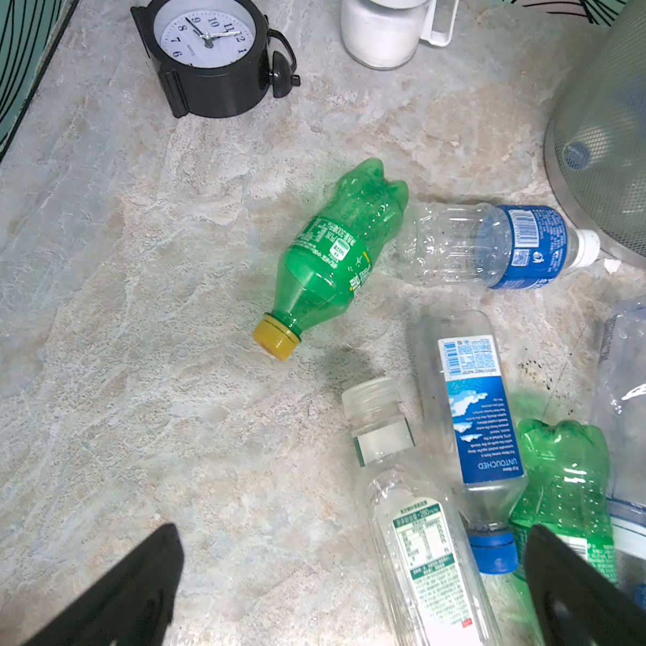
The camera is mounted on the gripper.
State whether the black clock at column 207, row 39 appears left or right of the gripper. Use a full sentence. To center on the black clock at column 207, row 39, the arm must translate left.
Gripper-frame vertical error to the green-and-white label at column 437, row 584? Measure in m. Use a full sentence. The up/down move of the end effector in its own frame that lines it up with the green-and-white label at column 437, row 584 is 0.123m down.
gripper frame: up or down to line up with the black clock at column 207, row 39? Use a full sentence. To aim directly at the black clock at column 207, row 39, the end effector must shift, in its own frame, up.
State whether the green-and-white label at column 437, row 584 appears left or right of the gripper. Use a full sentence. To center on the green-and-white label at column 437, row 584, the arm must translate right.
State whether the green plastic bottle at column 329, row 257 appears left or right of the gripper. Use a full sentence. To center on the green plastic bottle at column 329, row 257, the arm must translate left.
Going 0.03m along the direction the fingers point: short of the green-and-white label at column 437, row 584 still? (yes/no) Yes.
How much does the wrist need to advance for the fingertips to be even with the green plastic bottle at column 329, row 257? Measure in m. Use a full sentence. Along the gripper's pointing direction, the green plastic bottle at column 329, row 257 lies ahead of the fingertips by 0.184m.
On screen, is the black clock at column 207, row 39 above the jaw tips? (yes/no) Yes.
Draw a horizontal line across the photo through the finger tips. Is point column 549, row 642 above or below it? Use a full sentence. In the photo, point column 549, row 642 is below the finger tips.
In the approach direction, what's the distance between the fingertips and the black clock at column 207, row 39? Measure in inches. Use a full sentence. Projected onto the approach axis, the distance from the fingertips to the black clock at column 207, row 39 comes to 13.1in.
